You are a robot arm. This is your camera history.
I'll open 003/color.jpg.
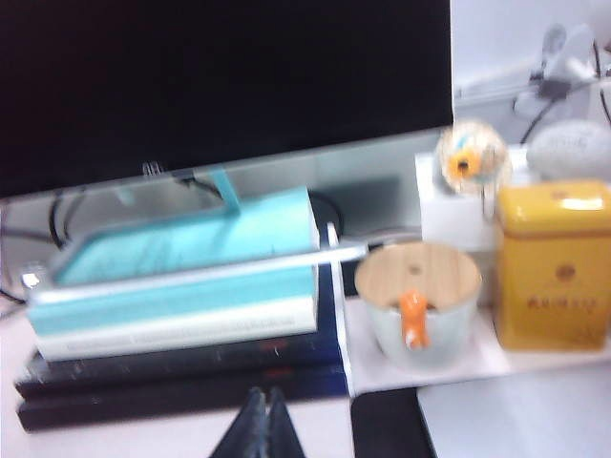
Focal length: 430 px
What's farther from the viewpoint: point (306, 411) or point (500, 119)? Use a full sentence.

Of point (306, 411) and point (500, 119), the more remote from the camera is point (500, 119).

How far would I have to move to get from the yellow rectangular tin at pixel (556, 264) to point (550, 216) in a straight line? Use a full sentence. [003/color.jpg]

In the real scene, the yellow rectangular tin at pixel (556, 264) and point (550, 216) are separated by 42 mm, point to point.

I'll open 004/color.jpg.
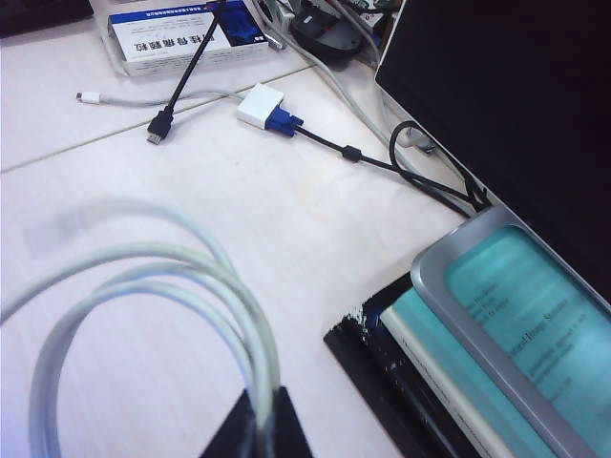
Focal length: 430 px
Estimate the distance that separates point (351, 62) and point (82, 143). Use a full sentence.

The distance of point (351, 62) from point (82, 143) is about 376 mm.

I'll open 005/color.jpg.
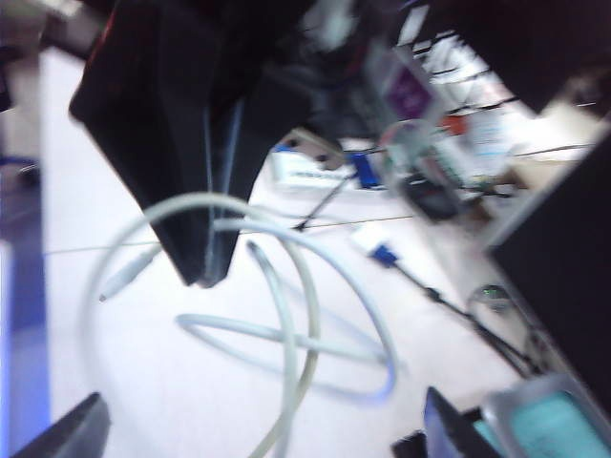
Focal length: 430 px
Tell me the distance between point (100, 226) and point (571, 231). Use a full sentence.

The distance of point (100, 226) from point (571, 231) is about 530 mm.

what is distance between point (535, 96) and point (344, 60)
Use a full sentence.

Measured in 3D, the distance from point (535, 96) to point (344, 60) is 359 mm.

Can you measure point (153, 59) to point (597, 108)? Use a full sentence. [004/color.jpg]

Point (153, 59) and point (597, 108) are 487 mm apart.

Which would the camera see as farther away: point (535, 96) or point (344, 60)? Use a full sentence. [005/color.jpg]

Between point (344, 60) and point (535, 96), the one that lies farther from the camera is point (344, 60).

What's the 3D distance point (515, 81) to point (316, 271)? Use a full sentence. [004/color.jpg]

As the crow flies, point (515, 81) to point (316, 271) is 262 mm.

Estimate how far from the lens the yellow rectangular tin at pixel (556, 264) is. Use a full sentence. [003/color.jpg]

In camera coordinates, the yellow rectangular tin at pixel (556, 264) has a depth of 336 mm.

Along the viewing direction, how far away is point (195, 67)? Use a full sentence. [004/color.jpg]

Point (195, 67) lies at roughly 571 mm from the camera.

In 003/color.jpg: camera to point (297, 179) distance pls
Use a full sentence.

The camera is separated from point (297, 179) by 590 mm.

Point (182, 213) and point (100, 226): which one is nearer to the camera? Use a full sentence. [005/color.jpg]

Point (182, 213) and point (100, 226) differ in depth, and the closer of them is point (182, 213).

